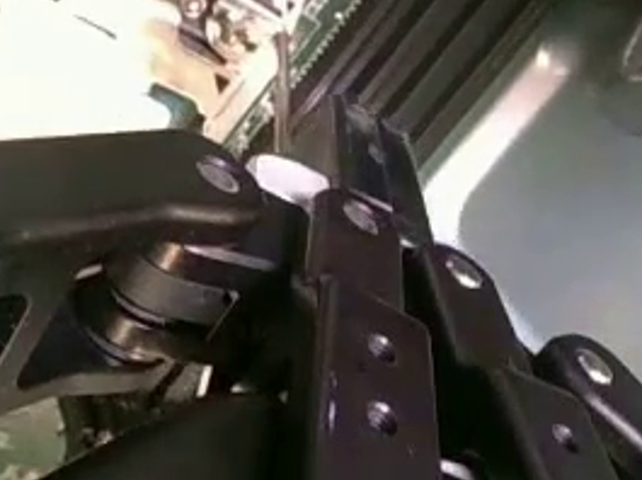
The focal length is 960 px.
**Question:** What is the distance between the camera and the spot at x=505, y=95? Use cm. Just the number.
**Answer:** 20.7

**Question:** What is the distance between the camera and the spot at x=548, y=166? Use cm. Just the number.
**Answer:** 20.1

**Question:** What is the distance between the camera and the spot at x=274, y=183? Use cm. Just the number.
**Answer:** 12.7

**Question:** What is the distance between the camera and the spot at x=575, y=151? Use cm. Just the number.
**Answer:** 19.8

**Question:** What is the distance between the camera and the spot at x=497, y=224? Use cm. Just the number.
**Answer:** 20.6

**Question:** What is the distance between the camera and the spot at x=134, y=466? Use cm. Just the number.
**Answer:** 7.4

